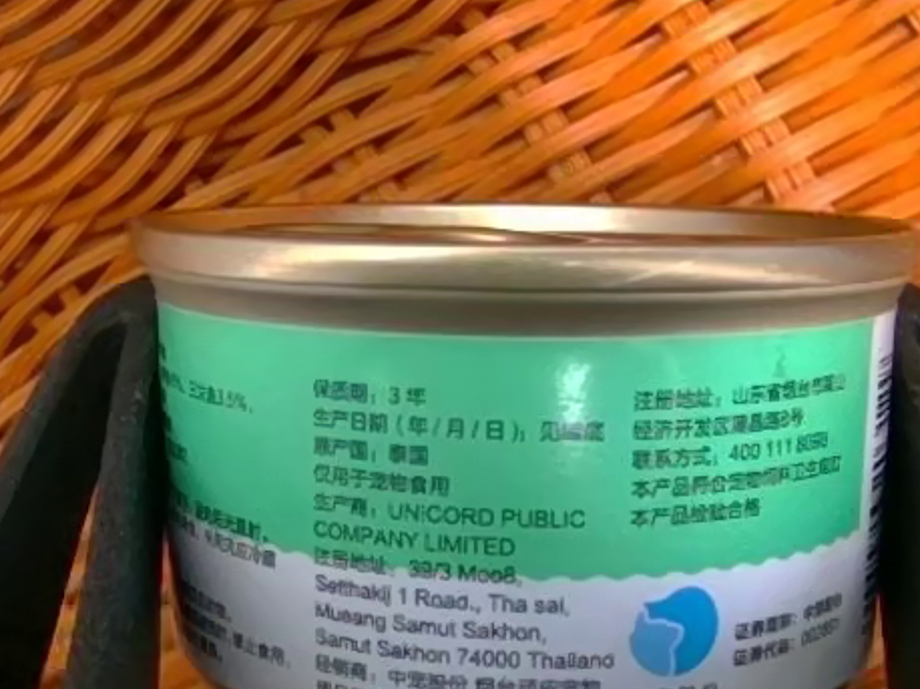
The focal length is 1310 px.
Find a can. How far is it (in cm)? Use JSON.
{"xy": [525, 410], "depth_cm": 9.1}
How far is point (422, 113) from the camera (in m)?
0.166
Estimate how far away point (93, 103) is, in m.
0.161
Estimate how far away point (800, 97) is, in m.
0.148
